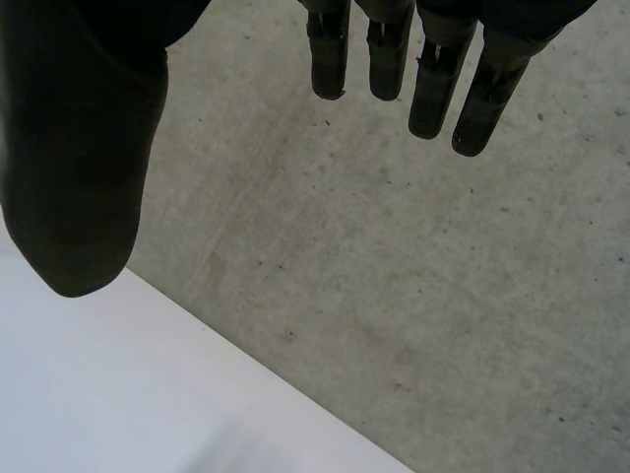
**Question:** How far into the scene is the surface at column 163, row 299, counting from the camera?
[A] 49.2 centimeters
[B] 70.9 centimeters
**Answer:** B

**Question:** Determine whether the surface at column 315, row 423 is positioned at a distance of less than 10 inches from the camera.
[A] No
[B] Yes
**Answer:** A

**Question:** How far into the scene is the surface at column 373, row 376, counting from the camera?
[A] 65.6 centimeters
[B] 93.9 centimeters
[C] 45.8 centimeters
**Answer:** A

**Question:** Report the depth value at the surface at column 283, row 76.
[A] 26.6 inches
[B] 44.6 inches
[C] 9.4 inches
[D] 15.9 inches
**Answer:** A

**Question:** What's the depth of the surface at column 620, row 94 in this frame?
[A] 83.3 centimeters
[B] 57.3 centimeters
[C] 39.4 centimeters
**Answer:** B

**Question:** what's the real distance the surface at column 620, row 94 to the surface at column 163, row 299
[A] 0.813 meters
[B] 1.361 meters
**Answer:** A

